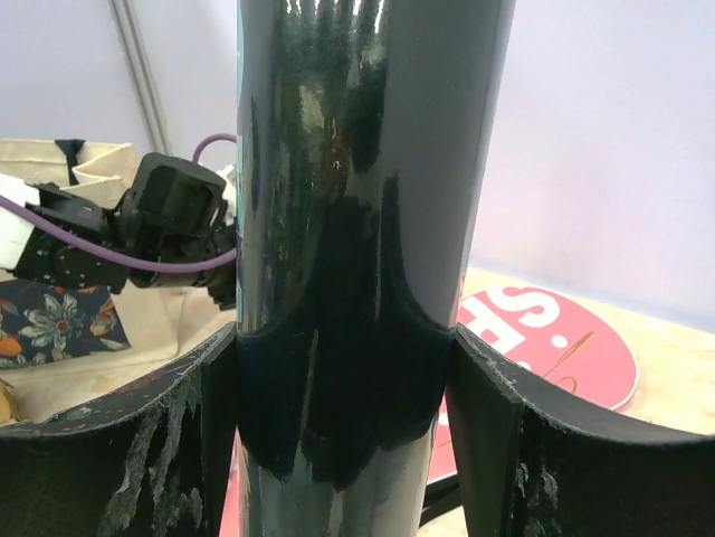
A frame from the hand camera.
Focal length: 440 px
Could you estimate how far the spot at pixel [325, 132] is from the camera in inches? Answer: 3.4 inches
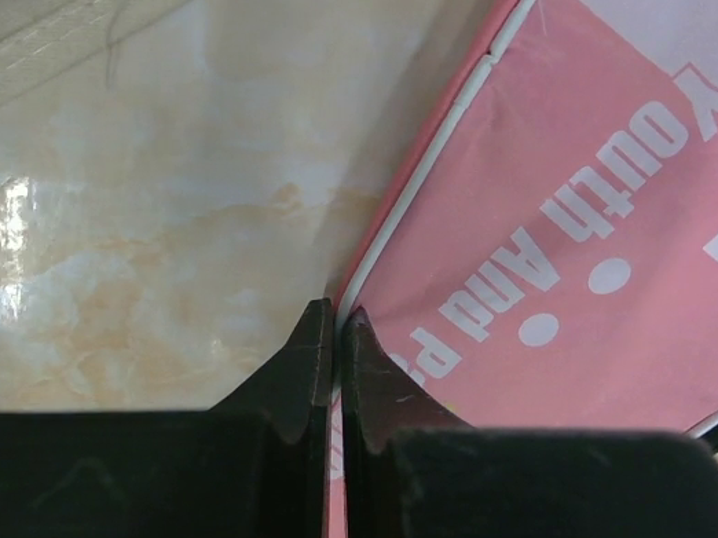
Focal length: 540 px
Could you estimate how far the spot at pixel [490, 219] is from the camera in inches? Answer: 5.9 inches
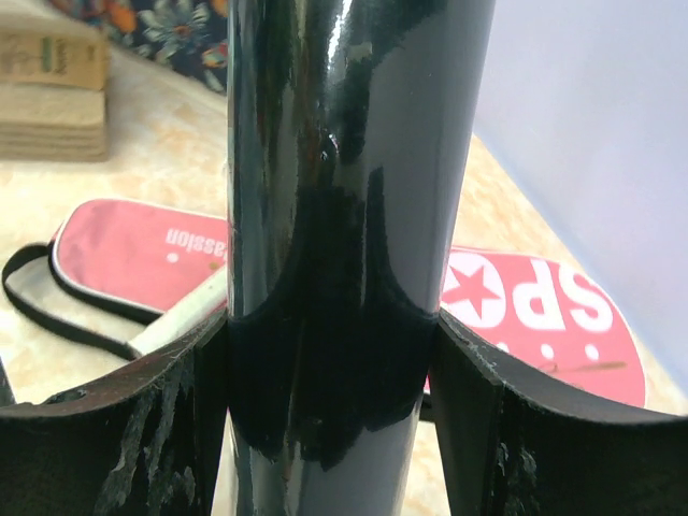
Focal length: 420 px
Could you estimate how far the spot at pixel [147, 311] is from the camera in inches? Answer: 14.6 inches
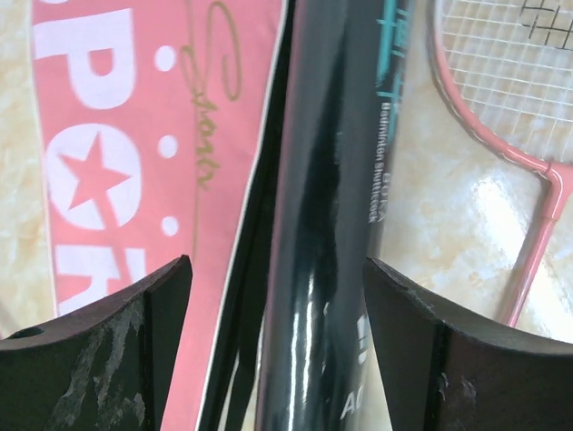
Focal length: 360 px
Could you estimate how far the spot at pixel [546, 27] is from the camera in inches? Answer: 7.9 inches
